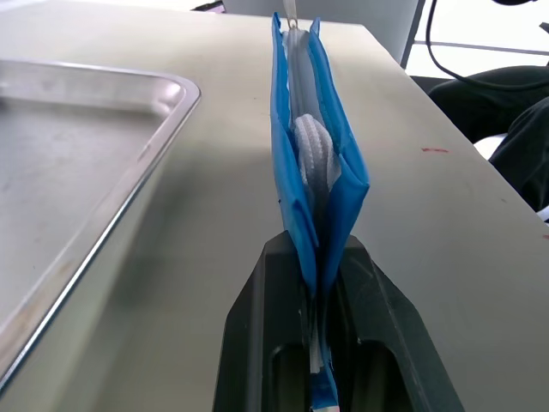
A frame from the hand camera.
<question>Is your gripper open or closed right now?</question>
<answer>It is closed around the blue item.</answer>
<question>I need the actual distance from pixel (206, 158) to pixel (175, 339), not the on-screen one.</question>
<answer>Best guess: 12.9 centimeters.</answer>
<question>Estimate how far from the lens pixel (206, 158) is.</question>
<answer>It's 22.5 centimeters away.</answer>
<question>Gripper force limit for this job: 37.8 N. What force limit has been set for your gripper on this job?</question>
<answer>The gripper force limit is 37.8 N.</answer>
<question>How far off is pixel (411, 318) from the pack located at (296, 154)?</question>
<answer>Around 4.5 centimeters, point to point.</answer>
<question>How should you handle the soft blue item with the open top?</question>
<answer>Keep it upright and grip it gently so that whatever is inside doesn't fall out.</answer>
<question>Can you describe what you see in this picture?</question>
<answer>Dark gripper fingers hold a blue pouch-like item with white material inside over a pale table, with a metal tray on the left and part of a person in dark clothing on the right.</answer>
